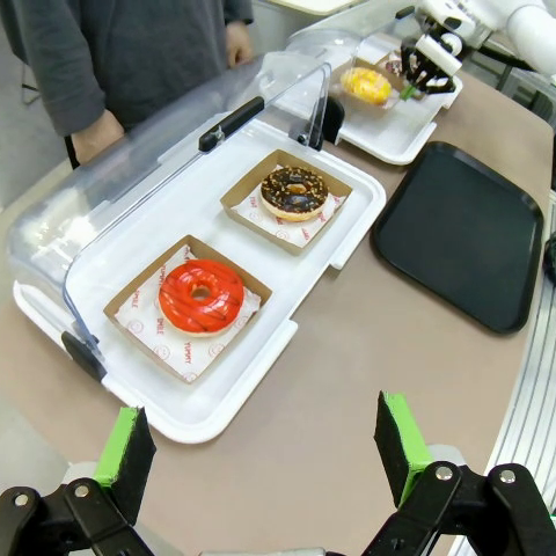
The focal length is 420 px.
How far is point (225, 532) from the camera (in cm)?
36.7
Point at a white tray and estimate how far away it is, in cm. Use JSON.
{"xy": [195, 411], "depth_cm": 41.8}
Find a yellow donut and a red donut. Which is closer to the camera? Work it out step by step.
Yellow donut: at (364, 83), depth ~ 67.6 cm
Red donut: at (202, 294), depth ~ 46.6 cm
Depths: 46.6 < 67.6
Answer: red donut
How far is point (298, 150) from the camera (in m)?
0.620
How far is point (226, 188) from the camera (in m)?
0.584
